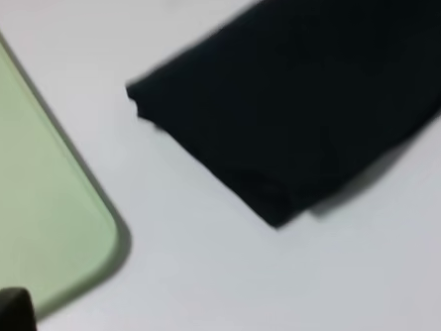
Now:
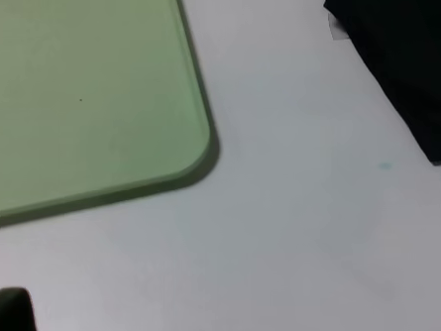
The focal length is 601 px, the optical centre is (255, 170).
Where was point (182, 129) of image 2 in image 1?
[90, 228]
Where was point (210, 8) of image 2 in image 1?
[82, 110]
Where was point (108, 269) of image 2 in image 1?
out of view
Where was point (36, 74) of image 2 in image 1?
out of view
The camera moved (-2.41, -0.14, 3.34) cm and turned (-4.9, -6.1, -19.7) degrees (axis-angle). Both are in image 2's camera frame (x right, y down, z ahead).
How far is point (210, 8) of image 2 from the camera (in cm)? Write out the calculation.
In image 1: (82, 110)
Lens distortion: small
With the camera's turn undone = (82, 110) rotated by (4.9, 6.1, 19.7) degrees = (185, 16)
Disparity in x = 185 - 210 = -25 px
Pixels from centre = 185 - 255 = -70 px
Depth = (focal length * move right - pixels from centre * move ahead) / disparity = (601 * (-2.41) - (-70) * 3.34) / (-25) = (-1448.41 - (-233.8)) / (-25) = -1214.61 / (-25) = 48.6 cm
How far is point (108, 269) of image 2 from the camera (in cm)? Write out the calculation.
In image 1: out of view, so can't triangulate
Depth by eye ≈ 38.0 cm
